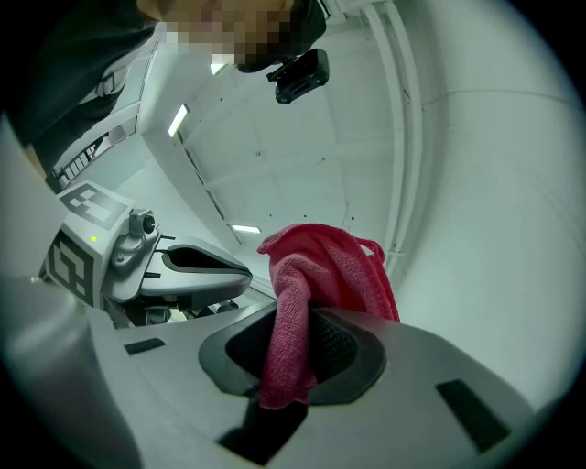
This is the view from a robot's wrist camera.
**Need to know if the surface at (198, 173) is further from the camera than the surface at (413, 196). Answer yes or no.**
Yes.

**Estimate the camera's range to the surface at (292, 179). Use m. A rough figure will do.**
2.6 m.

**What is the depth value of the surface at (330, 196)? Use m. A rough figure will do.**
2.5 m.

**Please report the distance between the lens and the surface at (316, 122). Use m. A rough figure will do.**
1.7 m.

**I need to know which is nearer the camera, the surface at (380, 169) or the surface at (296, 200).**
The surface at (380, 169).

